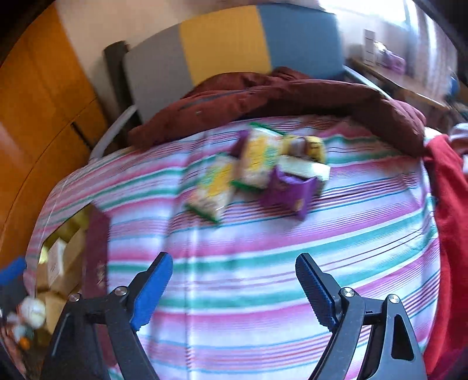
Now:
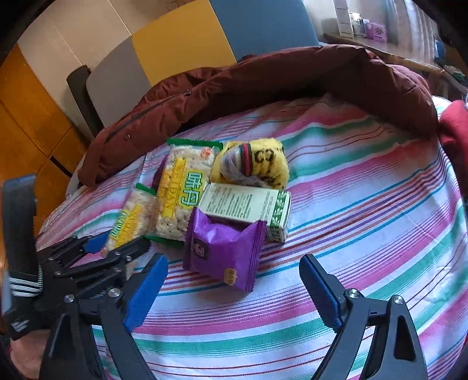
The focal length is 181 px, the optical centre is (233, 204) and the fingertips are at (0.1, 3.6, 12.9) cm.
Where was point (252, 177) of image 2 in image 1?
[307, 156]
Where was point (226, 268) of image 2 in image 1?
[296, 199]
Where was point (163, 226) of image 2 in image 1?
[250, 176]
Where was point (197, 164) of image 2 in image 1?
[272, 143]
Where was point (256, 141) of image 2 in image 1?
[308, 137]
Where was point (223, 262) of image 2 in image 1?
[295, 196]
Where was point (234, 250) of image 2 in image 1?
[302, 190]
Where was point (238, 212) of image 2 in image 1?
[302, 171]
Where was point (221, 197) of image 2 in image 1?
[291, 163]
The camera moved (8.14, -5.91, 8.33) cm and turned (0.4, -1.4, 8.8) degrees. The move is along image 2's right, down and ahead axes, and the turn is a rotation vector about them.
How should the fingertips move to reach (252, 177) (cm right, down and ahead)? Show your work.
Match in image 1: (307, 156)
Lens distortion: too large to triangulate
Depth by eye ≈ 14.2 cm
Right of the camera = (x - centre x) · depth / focal length = (252 - 233) · 14.2 / 181 = 1.5 cm
Down from the camera = (y - centre y) · depth / focal length = (177 - 204) · 14.2 / 181 = -2.1 cm
Offset = (right, down, depth) - fingertips = (1.5, -2.1, 14.2) - (0.1, 3.6, 12.9) = (1.4, -5.7, 1.3) cm
Would the fingertips close on that exact spot? no
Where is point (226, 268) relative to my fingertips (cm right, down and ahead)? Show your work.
Match in image 1: (296, 199)
Lens distortion: small
With the camera's turn undone = (296, 199) rotated by (-0.4, 1.4, -8.8) degrees = (300, 190)
Parallax in y = 190 - 268 = -78 px
Pixels from centre = 190 - 204 = -14 px
Depth = (focal length · move down - pixels from centre · move ahead) / parallax = (181 · (-5.91) - (-14) · 8.33) / (-78) = (-1069.71 - (-116.62)) / (-78) = -953.09 / (-78) = 12.2 cm
Right of the camera ≈ -0.5 cm
Down from the camera ≈ 4.5 cm
Offset = (right, down, depth) - fingertips = (-0.5, 4.5, 12.2) - (0.1, 3.6, 12.9) = (-0.6, 0.9, -0.7) cm
Would the fingertips close on that exact spot? yes
